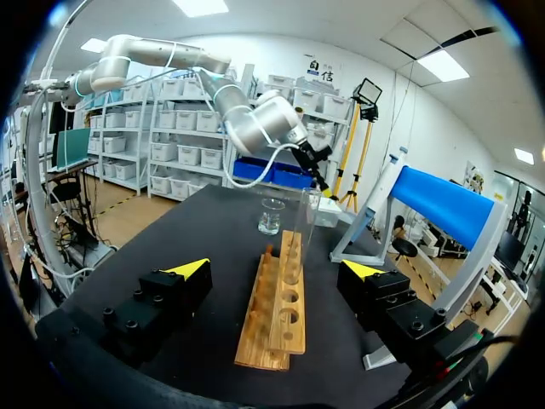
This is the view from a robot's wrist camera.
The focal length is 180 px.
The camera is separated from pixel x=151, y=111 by 2.0 m.
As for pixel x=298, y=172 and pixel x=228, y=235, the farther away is pixel x=298, y=172.
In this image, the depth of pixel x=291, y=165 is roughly 2.3 m.
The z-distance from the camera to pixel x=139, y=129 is 1.7 m.
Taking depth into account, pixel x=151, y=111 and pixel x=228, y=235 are 2.8 m apart.
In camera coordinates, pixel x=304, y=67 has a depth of 1.9 m.
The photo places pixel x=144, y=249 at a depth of 0.3 m.
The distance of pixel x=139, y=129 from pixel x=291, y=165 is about 2.2 m.
